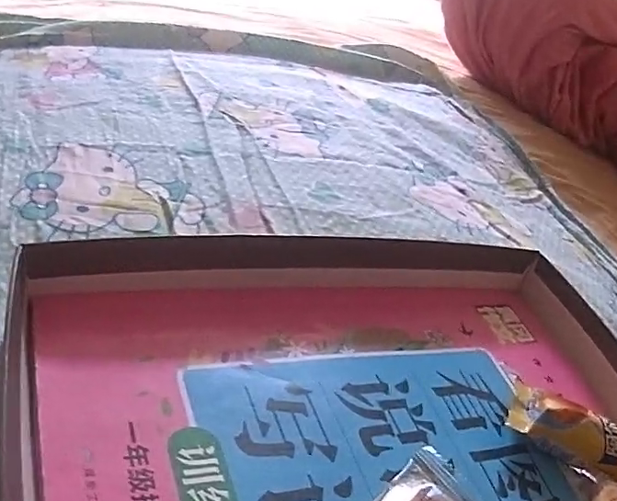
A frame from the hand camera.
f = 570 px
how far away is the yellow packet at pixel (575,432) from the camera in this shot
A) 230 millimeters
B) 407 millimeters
A
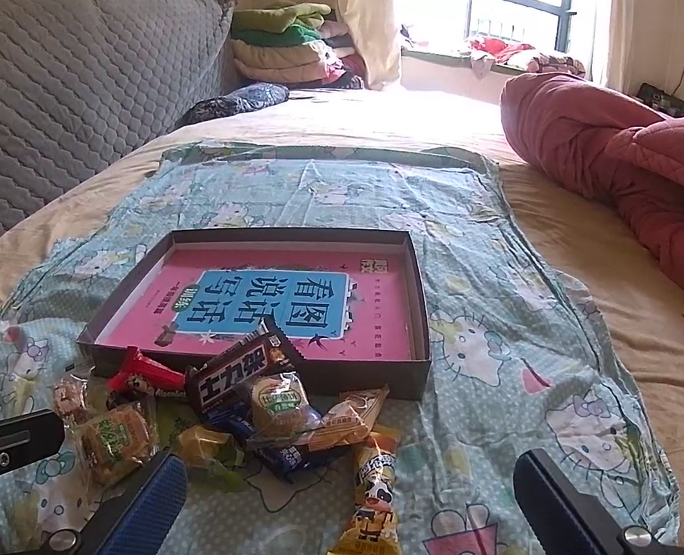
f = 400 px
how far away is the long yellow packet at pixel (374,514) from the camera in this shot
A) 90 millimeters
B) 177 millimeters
B
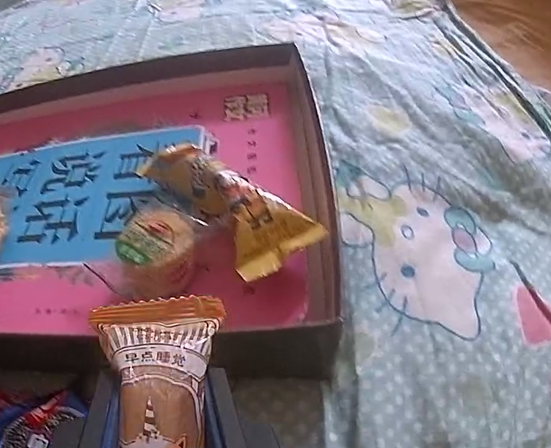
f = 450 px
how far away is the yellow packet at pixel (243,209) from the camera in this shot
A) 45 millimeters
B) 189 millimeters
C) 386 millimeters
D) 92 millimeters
B
